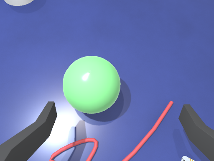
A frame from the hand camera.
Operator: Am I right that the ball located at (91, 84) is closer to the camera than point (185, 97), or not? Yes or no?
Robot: Yes.
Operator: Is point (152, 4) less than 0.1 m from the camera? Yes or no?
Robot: No.
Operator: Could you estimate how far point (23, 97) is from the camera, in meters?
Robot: Roughly 0.179 m.
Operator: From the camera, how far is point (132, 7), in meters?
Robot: Roughly 0.242 m.
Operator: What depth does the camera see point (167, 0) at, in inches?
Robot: Roughly 9.8 in.
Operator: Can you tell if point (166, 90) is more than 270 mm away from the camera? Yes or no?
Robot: No.
